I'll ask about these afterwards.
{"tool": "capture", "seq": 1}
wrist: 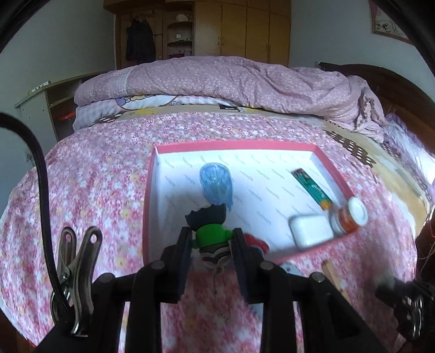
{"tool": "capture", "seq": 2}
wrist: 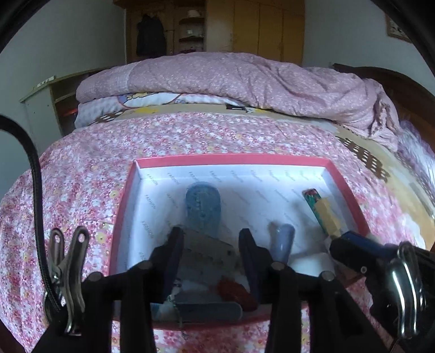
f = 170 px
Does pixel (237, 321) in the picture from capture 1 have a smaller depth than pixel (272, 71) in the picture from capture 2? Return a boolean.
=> true
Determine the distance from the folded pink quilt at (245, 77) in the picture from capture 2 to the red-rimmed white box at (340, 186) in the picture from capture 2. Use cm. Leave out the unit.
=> 57.3
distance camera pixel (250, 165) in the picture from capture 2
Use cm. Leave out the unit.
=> 22.5
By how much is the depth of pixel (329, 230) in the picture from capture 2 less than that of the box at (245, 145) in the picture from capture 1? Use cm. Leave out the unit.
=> 14.6
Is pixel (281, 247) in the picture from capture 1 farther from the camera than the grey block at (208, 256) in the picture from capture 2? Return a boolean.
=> true
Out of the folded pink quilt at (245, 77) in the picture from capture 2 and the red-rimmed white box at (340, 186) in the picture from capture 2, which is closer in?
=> red-rimmed white box
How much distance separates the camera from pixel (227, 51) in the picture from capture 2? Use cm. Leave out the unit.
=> 218.6
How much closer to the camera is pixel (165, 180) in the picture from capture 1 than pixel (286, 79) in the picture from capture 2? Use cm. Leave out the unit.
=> 36.0
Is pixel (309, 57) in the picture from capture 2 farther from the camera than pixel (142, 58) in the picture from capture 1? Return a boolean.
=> false
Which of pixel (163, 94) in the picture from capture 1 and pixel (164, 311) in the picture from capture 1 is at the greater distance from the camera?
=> pixel (163, 94) in the picture from capture 1
